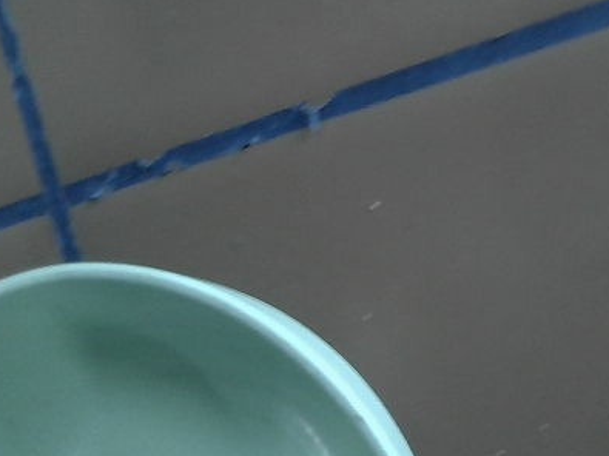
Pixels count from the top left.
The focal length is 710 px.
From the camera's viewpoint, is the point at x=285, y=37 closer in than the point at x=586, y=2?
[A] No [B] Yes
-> [A] No
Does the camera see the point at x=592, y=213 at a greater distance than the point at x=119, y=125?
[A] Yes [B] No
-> [B] No
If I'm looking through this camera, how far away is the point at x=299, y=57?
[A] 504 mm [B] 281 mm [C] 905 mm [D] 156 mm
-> [B] 281 mm
